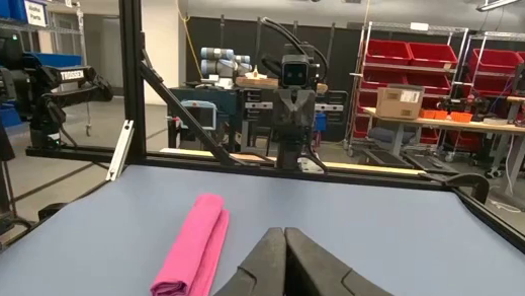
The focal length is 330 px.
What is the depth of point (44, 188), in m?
2.16
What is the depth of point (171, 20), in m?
3.95
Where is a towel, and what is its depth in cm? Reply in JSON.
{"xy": [182, 284], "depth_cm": 35.1}
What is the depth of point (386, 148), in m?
2.98
